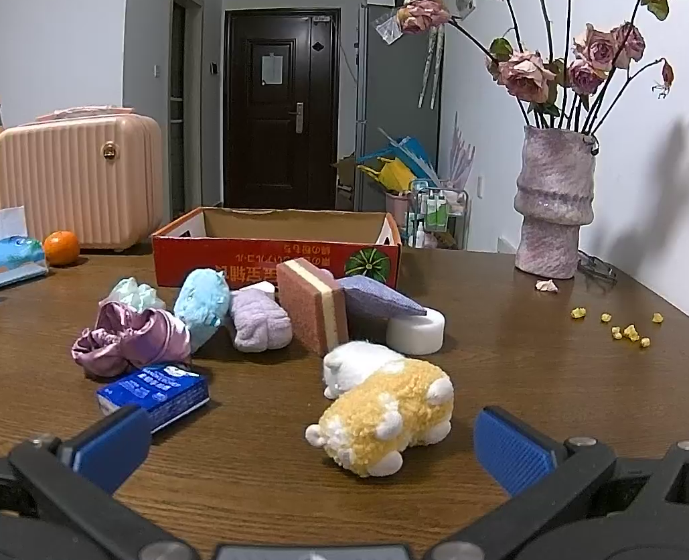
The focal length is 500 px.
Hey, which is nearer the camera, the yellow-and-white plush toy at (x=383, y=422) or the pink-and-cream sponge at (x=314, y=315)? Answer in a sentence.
That would be the yellow-and-white plush toy.
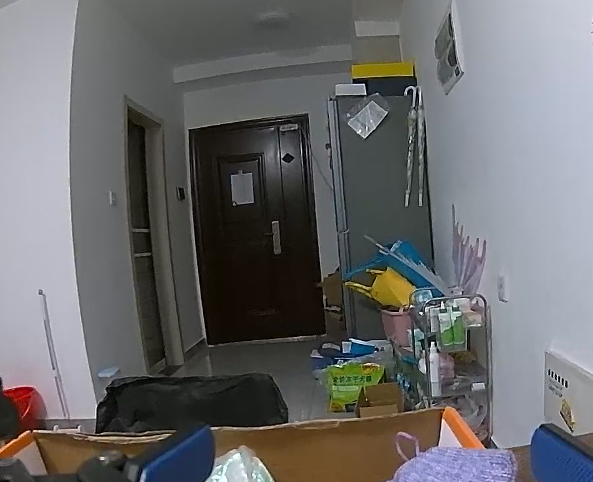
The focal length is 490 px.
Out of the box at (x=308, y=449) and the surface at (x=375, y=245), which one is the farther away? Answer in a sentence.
The more distant is the surface at (x=375, y=245).
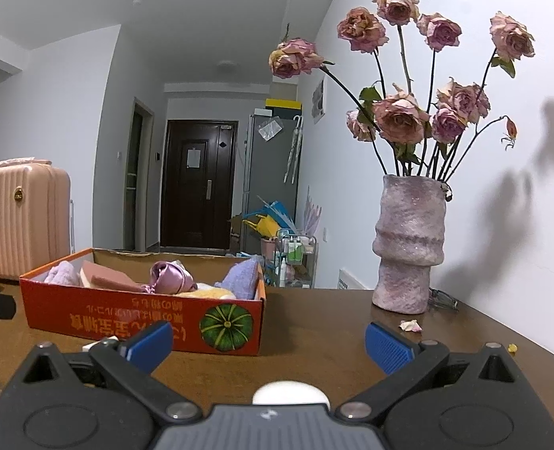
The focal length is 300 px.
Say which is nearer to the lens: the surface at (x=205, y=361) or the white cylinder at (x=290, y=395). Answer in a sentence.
The white cylinder at (x=290, y=395) is in front.
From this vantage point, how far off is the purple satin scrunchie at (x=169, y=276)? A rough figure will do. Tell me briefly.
Depth: 34 cm.
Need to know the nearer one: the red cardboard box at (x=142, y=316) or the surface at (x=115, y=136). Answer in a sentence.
The closer one is the red cardboard box at (x=142, y=316).
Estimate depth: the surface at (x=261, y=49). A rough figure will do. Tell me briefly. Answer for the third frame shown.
Roughly 314 cm.
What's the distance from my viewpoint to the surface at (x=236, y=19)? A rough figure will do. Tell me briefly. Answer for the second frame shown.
362 cm or so.
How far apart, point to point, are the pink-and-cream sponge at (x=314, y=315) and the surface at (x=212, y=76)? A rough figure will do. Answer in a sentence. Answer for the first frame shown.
It's about 479 cm.
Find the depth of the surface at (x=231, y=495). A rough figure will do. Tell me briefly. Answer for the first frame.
29 cm or so.
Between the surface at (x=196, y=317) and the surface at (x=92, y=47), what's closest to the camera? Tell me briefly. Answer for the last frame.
Closer: the surface at (x=196, y=317)
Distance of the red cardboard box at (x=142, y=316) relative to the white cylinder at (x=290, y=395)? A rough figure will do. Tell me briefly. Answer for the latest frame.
About 19 cm.
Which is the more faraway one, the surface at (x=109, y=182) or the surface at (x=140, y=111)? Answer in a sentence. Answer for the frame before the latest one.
I'd go with the surface at (x=140, y=111).
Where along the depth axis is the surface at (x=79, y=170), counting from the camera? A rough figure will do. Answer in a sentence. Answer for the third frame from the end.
Its depth is about 75 cm.
